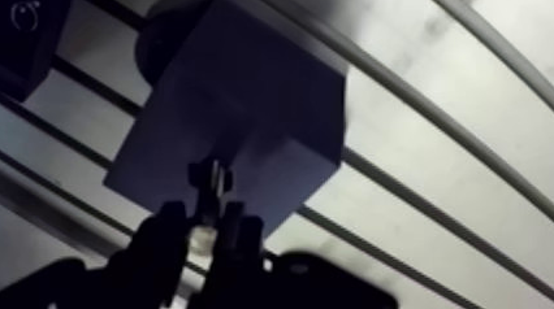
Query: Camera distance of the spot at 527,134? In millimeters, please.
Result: 242 mm
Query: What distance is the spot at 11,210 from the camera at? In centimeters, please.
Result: 32.4 cm
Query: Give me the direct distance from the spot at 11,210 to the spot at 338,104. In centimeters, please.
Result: 25.2 cm
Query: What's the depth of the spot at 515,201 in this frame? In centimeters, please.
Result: 27.2 cm
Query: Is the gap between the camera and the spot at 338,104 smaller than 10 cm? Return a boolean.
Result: False
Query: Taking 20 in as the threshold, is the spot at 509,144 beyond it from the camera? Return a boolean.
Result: False
